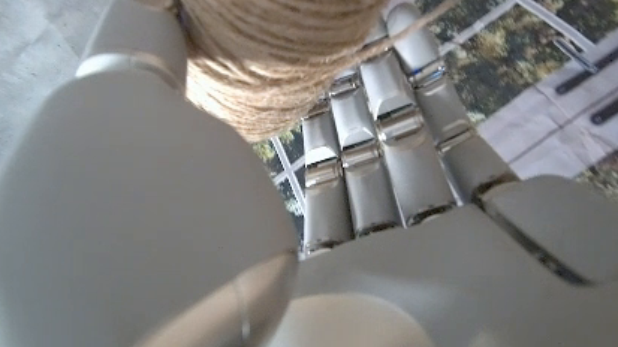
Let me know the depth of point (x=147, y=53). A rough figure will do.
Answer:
72 millimetres
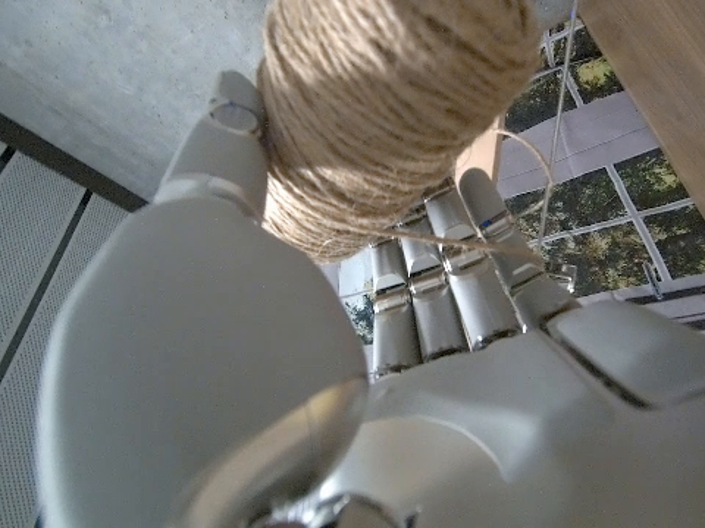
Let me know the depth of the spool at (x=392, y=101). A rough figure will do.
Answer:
81 millimetres
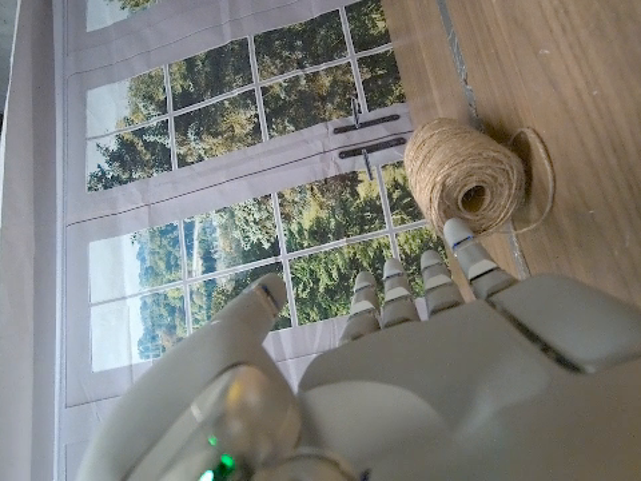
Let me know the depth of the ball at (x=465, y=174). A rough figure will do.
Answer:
190 millimetres
